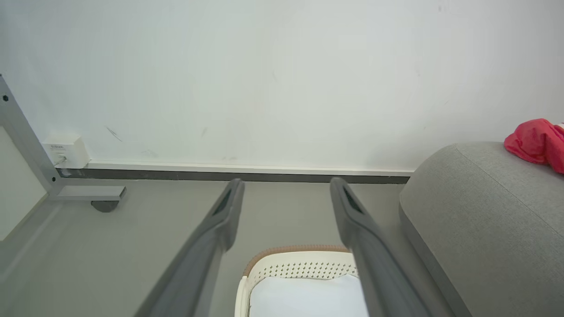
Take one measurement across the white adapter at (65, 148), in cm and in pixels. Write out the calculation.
Physical size ≈ 10.3 cm
Edges: (65, 134), (66, 168)
Apparent size = √((66 − 65)² + (168 − 134)²) = 34 px
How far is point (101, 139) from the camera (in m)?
0.65
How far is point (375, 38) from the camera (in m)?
0.57
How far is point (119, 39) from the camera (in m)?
0.50
